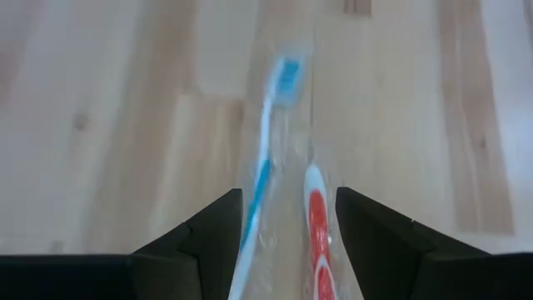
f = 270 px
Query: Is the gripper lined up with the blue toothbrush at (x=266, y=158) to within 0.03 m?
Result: yes
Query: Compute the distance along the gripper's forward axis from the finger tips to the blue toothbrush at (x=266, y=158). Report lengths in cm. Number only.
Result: 6.3
